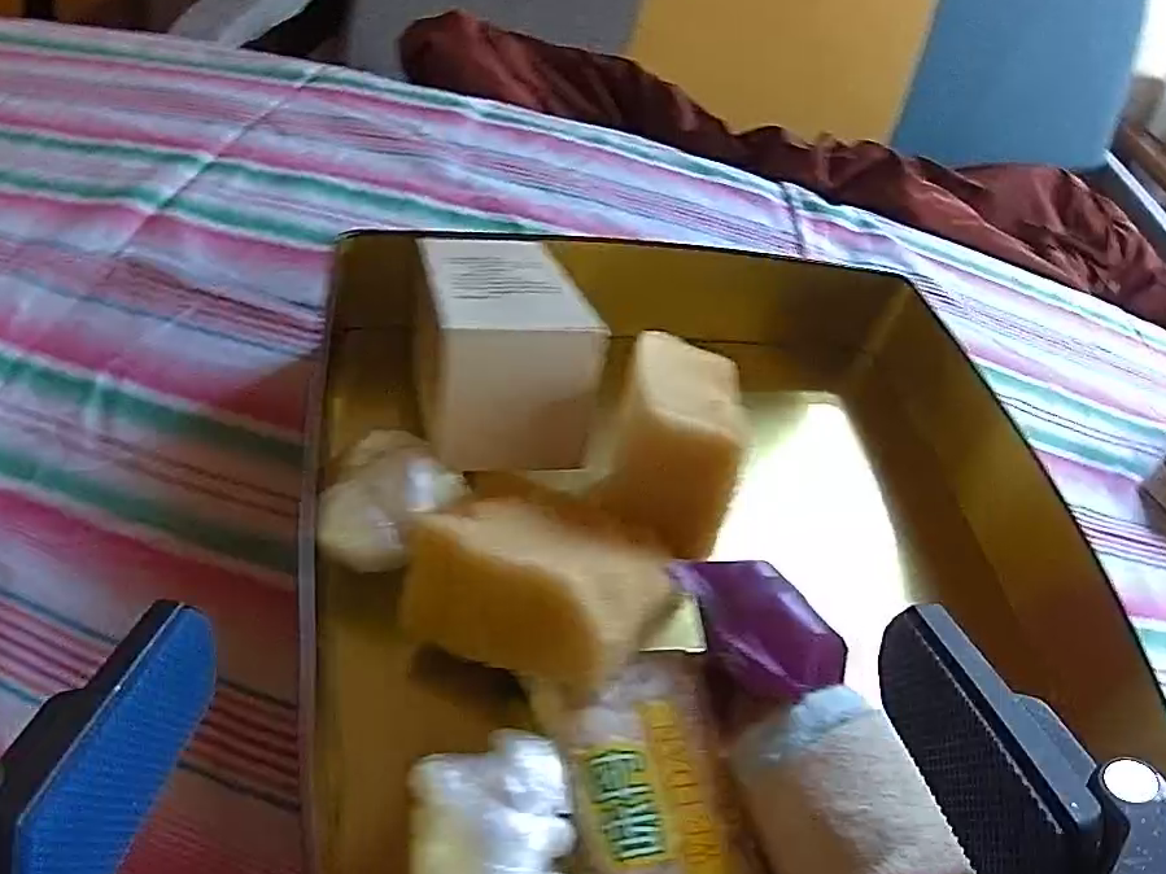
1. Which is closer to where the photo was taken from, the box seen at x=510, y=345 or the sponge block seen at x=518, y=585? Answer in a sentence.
Between the box seen at x=510, y=345 and the sponge block seen at x=518, y=585, the one closer to the camera is the sponge block.
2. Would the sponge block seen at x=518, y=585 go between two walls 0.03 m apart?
no
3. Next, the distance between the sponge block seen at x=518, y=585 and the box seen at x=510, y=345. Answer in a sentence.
Measured in 3D, the distance from the sponge block seen at x=518, y=585 to the box seen at x=510, y=345 is 0.074 m.
